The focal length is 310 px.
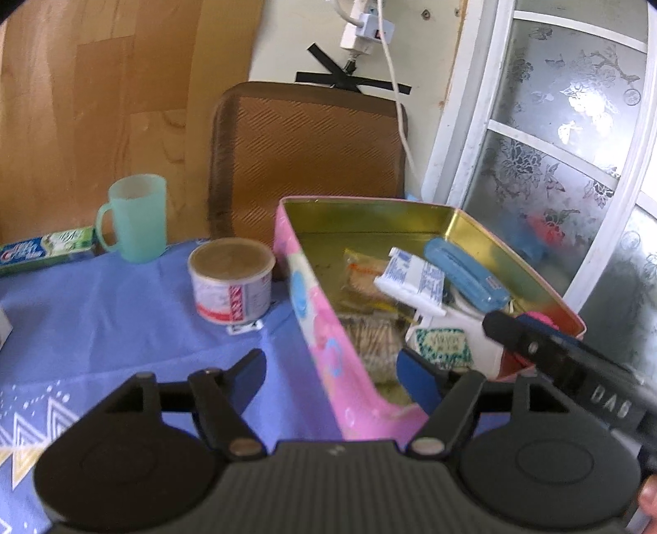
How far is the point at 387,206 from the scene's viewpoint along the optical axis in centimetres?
44.2

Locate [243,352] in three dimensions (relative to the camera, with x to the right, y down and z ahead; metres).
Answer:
(-0.075, 0.075, 0.258)

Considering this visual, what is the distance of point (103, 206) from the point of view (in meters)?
0.299

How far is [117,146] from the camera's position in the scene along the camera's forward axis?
0.345m

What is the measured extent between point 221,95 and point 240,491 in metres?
0.469

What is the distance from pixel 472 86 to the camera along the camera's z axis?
51.6 cm

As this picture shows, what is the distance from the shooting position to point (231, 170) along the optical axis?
0.427 m

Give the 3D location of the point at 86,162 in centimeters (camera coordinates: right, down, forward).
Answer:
(-35.6, -15.9, 32.9)

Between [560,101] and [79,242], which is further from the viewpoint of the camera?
[560,101]

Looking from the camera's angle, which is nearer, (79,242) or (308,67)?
(79,242)

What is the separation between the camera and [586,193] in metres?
0.375

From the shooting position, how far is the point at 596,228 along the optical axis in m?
0.367

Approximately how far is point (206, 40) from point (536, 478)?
503 mm

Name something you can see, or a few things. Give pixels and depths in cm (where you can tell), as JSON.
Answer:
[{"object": "mint green mug", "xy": [136, 218], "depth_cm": 32.2}, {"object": "pink tin box", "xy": [316, 325], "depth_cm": 24.3}, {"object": "blue tablecloth", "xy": [121, 313], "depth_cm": 26.7}, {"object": "toothpaste box", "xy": [43, 249]}, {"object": "white cable", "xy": [400, 122]}, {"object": "green patterned packet", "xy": [445, 344], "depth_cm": 25.8}]

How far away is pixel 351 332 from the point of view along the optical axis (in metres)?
0.264

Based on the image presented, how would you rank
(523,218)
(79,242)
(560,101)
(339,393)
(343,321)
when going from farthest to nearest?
(523,218) > (560,101) > (79,242) > (343,321) > (339,393)

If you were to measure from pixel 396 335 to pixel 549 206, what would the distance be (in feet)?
1.388

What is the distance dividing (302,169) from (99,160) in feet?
1.068
